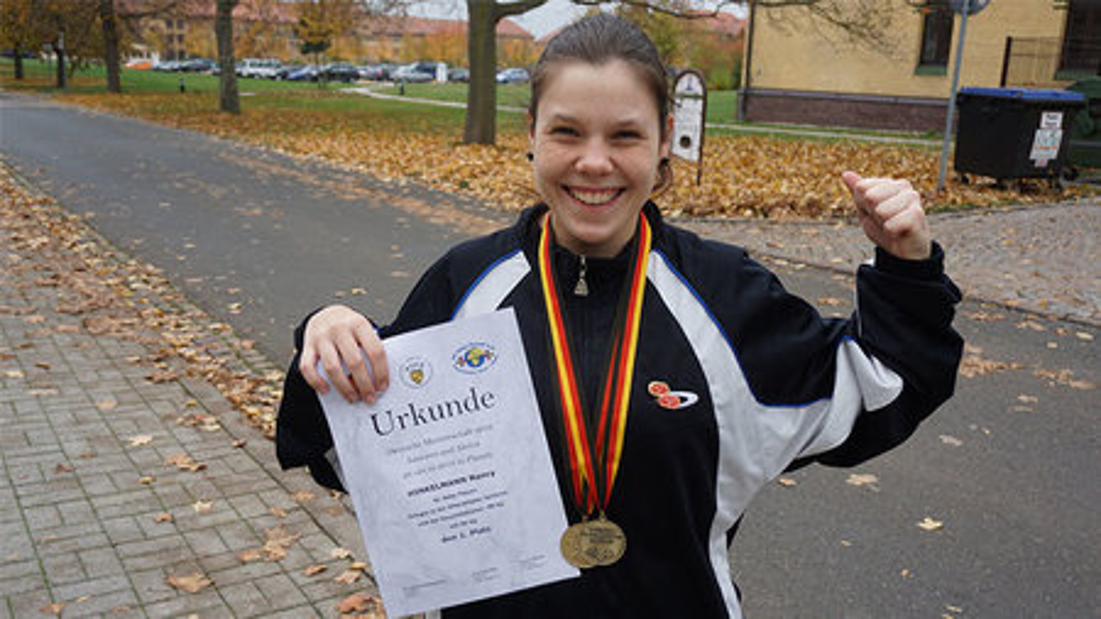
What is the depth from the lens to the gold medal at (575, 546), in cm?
168.2
